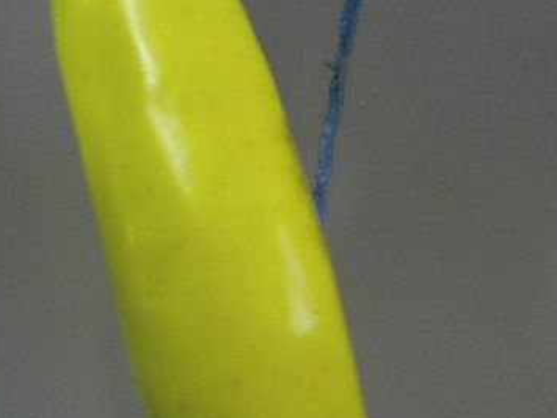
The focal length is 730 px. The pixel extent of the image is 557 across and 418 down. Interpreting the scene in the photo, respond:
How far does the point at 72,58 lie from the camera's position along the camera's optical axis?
13.1 cm

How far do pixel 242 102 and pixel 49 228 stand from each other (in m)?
0.328

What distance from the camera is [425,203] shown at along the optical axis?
36.7 centimetres

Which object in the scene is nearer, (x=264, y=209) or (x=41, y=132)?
(x=264, y=209)

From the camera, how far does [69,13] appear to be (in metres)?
0.131

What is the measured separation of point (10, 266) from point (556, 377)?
1.002 ft

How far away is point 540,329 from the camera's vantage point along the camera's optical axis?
35.4 cm

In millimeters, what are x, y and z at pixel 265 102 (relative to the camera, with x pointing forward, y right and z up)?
(133, -2, 20)

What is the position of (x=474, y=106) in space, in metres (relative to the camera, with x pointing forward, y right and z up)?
(0.361, 0.095, 0.050)

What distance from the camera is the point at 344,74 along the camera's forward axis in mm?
378

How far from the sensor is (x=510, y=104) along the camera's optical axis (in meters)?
0.356

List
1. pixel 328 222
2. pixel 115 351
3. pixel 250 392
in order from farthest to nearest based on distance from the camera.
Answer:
pixel 115 351 > pixel 328 222 > pixel 250 392

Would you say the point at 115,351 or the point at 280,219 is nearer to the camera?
the point at 280,219

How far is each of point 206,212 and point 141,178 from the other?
0.013 meters

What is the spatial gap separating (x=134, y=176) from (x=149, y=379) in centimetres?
3.6

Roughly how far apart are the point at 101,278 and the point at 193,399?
0.308 metres

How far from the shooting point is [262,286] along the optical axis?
119mm

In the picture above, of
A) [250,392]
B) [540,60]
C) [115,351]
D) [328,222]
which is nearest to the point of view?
[250,392]

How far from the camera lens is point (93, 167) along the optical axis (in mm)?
130

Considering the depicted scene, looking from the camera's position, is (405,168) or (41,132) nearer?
(405,168)

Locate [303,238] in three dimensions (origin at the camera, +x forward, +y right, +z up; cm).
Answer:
(12.8, 0.4, -0.5)

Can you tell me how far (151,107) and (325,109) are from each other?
26.5 centimetres

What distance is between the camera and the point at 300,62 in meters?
0.384
